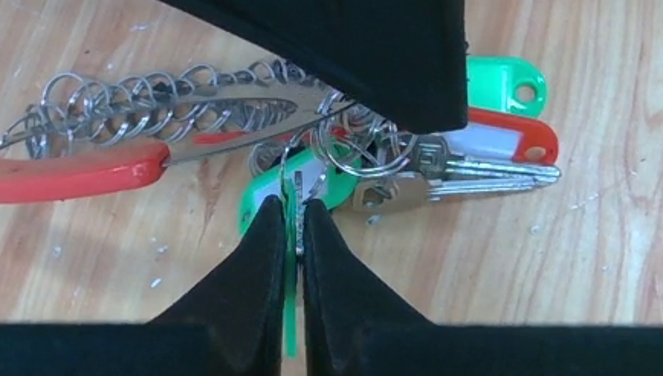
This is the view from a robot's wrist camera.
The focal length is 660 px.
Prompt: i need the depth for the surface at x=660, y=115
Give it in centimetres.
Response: 19.3 centimetres

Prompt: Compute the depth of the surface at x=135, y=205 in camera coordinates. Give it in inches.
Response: 8.9 inches

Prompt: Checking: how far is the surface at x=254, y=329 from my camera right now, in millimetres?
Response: 77 millimetres

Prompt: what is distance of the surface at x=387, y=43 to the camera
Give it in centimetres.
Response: 12.6 centimetres

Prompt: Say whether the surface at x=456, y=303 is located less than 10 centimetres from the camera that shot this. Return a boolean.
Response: false

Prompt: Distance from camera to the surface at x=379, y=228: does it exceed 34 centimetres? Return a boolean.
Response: false

